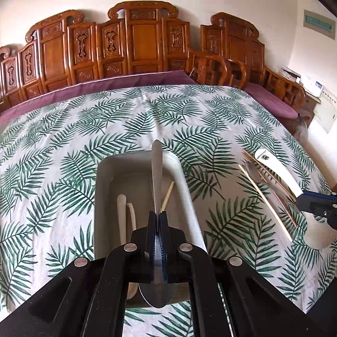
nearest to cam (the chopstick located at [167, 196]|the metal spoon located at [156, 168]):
The metal spoon.
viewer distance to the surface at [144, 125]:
0.381 meters.
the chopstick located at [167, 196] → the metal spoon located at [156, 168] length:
0.109 meters.
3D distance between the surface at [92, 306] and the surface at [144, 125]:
0.379 meters.
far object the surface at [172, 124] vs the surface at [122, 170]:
The surface at [172, 124].
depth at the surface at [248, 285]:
0.052 meters.
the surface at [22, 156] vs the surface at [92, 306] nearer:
The surface at [92, 306].
